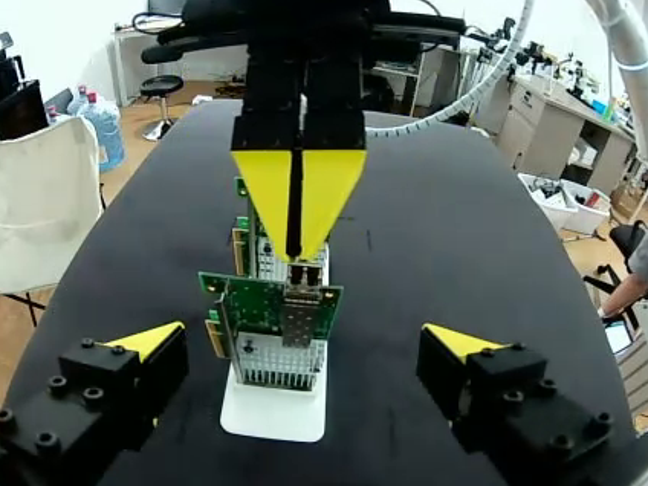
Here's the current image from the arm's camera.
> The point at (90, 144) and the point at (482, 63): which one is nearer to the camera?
Pretty sure it's the point at (90, 144).
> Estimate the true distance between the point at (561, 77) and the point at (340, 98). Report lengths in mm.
3246 mm
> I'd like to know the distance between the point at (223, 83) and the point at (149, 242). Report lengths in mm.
Approximately 2951 mm.
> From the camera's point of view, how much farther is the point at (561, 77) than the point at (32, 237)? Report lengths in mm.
Roughly 1291 mm farther from the camera.
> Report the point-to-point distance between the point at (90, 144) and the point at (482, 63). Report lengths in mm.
approx 2558 mm
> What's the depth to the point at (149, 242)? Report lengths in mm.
That's 336 mm.
